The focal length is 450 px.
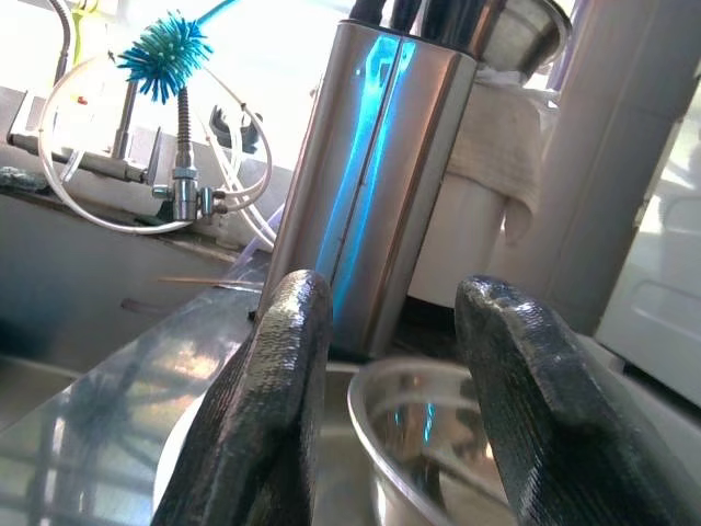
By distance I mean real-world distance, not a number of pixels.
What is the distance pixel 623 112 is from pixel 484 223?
1.008ft

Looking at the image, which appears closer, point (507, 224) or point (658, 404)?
point (658, 404)

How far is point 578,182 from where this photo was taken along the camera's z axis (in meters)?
0.619

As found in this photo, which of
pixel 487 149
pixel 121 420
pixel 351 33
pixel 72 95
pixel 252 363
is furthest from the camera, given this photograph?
pixel 72 95

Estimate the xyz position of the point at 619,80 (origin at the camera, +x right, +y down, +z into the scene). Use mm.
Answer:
(371, -242, 587)

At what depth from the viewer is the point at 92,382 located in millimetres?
220

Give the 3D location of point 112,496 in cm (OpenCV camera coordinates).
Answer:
(-8.7, 8.8, 15.9)

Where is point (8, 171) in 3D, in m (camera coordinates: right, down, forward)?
(-0.444, -0.113, 0.564)

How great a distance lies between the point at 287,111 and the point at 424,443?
0.521 metres

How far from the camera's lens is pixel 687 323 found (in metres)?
0.375

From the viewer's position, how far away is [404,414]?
20.8 centimetres

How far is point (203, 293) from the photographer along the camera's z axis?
0.396 m

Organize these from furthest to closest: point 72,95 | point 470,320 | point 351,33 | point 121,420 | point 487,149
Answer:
point 72,95 > point 487,149 > point 351,33 > point 121,420 > point 470,320

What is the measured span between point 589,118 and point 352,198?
0.457 meters

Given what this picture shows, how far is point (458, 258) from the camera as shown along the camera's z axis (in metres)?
0.477

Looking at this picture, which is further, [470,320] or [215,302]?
[215,302]

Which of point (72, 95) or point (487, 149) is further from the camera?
point (72, 95)

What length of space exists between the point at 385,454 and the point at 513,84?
1.388 feet

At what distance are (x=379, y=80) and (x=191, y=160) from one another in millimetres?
219

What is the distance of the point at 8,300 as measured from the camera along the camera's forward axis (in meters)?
0.571

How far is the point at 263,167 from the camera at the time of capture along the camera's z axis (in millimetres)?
614

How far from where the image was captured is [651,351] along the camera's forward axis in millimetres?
402

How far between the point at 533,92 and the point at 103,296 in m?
0.574
